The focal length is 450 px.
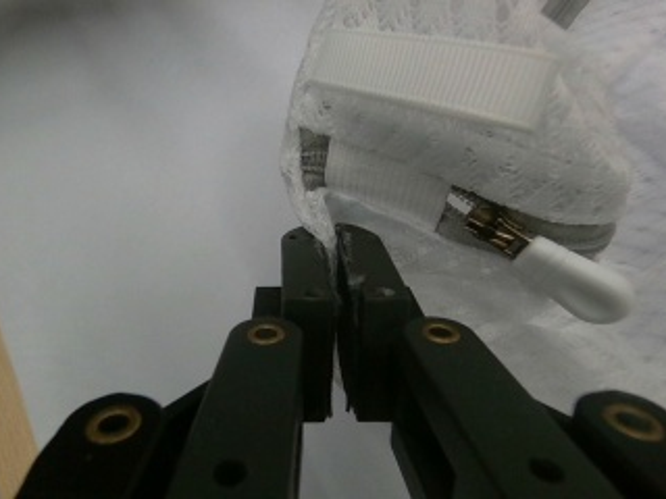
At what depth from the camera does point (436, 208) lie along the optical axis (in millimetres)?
109

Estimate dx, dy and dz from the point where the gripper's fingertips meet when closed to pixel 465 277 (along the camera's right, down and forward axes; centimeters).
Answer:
(3.4, 0.1, 1.0)

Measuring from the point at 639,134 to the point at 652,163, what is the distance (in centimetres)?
1.2

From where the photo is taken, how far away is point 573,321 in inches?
4.88

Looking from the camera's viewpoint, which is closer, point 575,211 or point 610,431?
point 610,431

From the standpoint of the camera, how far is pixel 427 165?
101mm

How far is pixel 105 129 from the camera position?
203 mm

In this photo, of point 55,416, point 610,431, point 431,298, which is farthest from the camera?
point 55,416

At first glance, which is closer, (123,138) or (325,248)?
(325,248)

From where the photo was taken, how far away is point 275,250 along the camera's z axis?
16.2cm

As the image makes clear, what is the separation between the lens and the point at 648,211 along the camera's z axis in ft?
0.49

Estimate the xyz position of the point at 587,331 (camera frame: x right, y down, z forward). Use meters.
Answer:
(0.066, 0.021, 0.122)

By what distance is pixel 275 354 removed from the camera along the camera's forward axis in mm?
67

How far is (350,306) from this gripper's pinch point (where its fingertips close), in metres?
0.03

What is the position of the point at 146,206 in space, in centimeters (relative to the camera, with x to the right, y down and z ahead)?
(-7.6, -1.8, 18.0)

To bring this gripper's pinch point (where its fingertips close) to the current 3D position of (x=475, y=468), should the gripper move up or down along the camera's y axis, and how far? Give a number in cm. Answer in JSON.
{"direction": "down", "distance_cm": 1.8}

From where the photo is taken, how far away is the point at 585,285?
0.305ft

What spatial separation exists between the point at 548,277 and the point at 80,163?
0.638 ft

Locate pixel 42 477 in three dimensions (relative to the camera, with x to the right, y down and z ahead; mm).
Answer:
(-32, 25, 47)

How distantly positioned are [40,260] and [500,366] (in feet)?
0.61

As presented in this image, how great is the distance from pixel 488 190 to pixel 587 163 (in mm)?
18

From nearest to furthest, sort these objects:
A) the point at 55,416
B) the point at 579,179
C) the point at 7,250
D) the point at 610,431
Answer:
the point at 610,431, the point at 579,179, the point at 55,416, the point at 7,250

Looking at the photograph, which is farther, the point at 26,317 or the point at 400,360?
the point at 26,317

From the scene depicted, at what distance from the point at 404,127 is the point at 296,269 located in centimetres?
3.8

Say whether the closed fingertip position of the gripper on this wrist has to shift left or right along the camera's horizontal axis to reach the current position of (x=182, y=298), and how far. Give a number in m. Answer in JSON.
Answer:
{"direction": "left", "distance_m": 0.055}

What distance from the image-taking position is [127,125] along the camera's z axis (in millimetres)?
202

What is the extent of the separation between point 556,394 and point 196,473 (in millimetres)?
99
